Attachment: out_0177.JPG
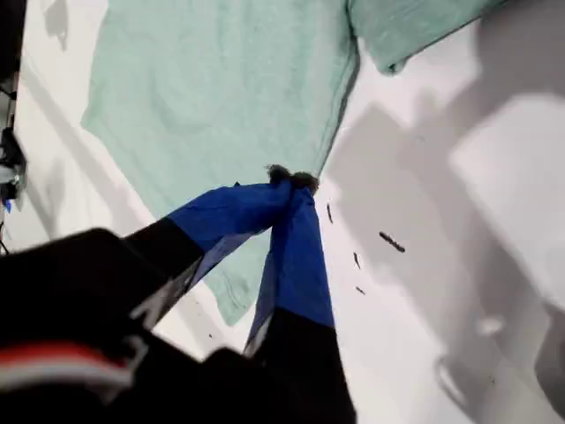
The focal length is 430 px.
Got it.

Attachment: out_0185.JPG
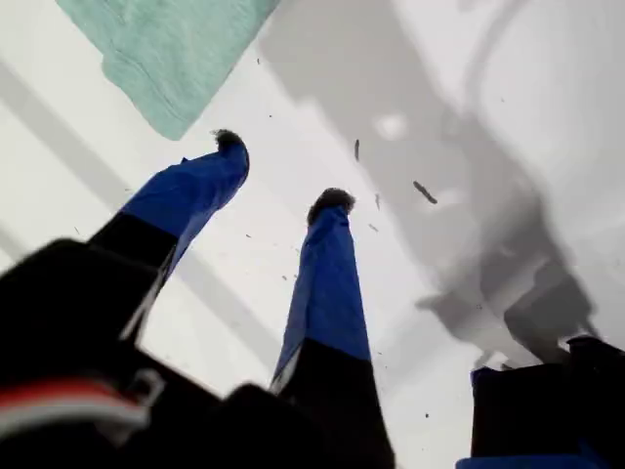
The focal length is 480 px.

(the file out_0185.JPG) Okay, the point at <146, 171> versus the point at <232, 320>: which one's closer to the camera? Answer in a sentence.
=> Of the point at <146, 171> and the point at <232, 320>, nearest the camera position is the point at <146, 171>.
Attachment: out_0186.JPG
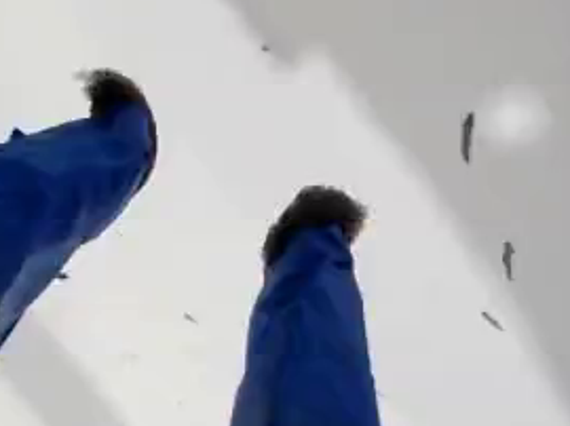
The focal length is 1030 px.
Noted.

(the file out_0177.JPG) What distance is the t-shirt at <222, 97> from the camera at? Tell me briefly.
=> The camera is separated from the t-shirt at <222, 97> by 28.9cm.
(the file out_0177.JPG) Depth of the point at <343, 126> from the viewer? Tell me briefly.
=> The point at <343, 126> appears at a camera distance of 22.5cm.
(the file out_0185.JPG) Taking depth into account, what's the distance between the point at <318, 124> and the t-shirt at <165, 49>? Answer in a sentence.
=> The estimated distance from the t-shirt at <165, 49> to the point at <318, 124> is 8.4cm.
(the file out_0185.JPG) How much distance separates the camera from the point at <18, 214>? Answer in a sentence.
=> Seen from the camera, the point at <18, 214> lies at a depth of 37.4cm.
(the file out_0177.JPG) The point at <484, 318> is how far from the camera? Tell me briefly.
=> The scene depth at the point at <484, 318> is 19.3cm.
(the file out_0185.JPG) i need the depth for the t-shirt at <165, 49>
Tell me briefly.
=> Measured from the camera, the t-shirt at <165, 49> is 23.4cm away.
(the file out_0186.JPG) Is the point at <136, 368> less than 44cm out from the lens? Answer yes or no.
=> yes
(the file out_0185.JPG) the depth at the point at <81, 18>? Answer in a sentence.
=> The distance from the camera to the point at <81, 18> is 24.7cm.
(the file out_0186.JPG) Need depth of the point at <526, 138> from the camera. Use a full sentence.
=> The distance between the camera and the point at <526, 138> comes out to 20.3cm.
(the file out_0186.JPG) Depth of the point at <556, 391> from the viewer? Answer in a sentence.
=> The z-distance from the camera to the point at <556, 391> is 22.8cm.
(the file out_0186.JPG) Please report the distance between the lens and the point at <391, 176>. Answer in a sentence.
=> Judging by eye, the point at <391, 176> is 22.0cm from the camera.
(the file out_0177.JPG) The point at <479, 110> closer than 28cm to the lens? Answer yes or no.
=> yes
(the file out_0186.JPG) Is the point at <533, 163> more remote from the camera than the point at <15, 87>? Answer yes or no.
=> no
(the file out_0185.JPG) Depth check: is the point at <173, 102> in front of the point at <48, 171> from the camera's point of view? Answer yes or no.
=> yes
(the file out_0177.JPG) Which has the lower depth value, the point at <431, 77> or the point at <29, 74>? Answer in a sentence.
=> Comparing how far the point at <431, 77> and the point at <29, 74> are from the camera, the nearer is the point at <431, 77>.
